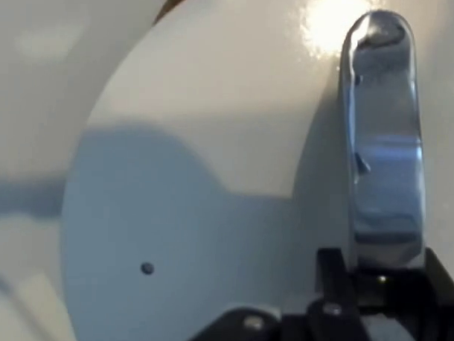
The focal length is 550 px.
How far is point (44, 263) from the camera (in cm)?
25.1
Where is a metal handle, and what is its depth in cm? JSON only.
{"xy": [385, 157], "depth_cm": 15.7}
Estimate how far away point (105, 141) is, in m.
0.174
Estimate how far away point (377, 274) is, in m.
0.159
